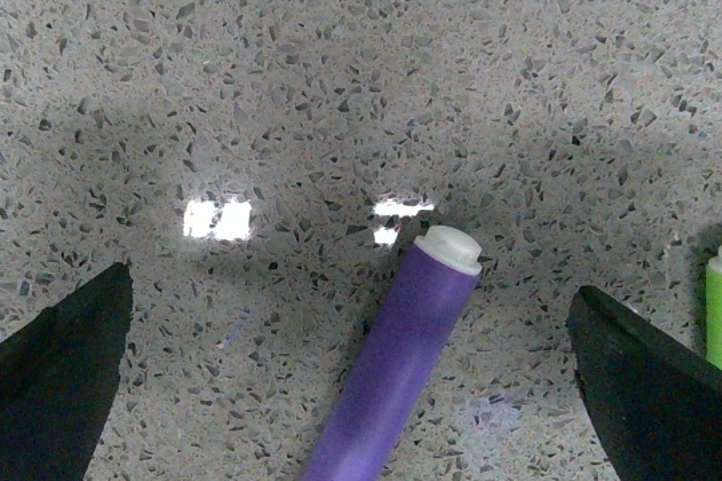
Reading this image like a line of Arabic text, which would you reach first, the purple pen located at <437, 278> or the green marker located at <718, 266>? the green marker
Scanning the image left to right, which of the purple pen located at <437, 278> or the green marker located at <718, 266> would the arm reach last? the green marker
